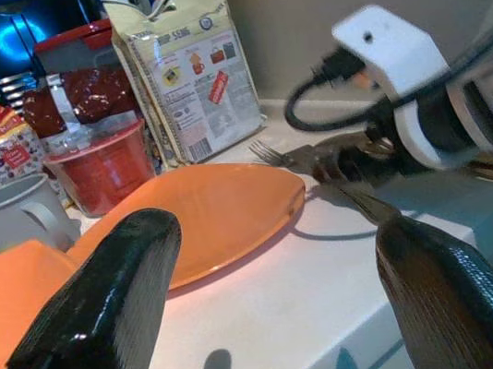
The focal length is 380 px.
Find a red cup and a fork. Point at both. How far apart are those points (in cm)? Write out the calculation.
Red cup: pixel (102, 173), depth ≈ 41.9 cm
Fork: pixel (377, 210), depth ≈ 27.3 cm
Gap across the image ≈ 25.9 cm
Depth gap = 41.9 - 27.3 = 14.6 cm
Total distance = sqrt(gap across the image^2 + depth gap^2) = sqrt(25.9^2 + 14.6^2) = 29.7 cm
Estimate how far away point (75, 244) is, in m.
0.36
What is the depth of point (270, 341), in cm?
20.0
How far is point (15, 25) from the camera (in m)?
0.57
